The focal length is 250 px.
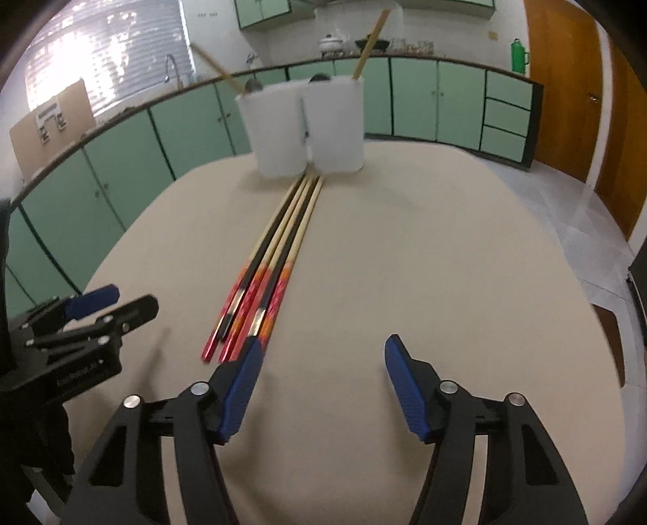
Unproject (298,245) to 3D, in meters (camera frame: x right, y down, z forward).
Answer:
(-0.021, -0.025, 0.205)

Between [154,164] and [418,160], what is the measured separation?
1.395m

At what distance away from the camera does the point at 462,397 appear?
66 mm

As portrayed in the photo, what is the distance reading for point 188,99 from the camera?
104.3 cm

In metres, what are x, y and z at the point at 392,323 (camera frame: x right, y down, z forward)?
(0.042, 0.030, 0.147)

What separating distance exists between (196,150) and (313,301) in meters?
1.565

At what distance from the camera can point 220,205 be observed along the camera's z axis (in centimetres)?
28.2

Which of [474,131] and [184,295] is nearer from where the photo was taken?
[184,295]

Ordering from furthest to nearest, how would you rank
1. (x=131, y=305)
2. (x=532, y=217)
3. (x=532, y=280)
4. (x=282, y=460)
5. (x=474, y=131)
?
(x=474, y=131) → (x=532, y=217) → (x=532, y=280) → (x=131, y=305) → (x=282, y=460)

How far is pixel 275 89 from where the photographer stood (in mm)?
211

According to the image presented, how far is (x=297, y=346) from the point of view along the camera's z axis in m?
0.144

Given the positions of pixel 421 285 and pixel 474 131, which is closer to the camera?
pixel 421 285

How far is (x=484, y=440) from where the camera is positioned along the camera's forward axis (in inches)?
3.41

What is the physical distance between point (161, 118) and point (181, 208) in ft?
4.093

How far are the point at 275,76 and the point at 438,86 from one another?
4.359 ft

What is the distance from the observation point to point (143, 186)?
3.432ft

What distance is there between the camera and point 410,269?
6.83 inches

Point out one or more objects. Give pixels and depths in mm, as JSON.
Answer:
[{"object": "white two-compartment holder", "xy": [303, 124], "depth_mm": 257}]
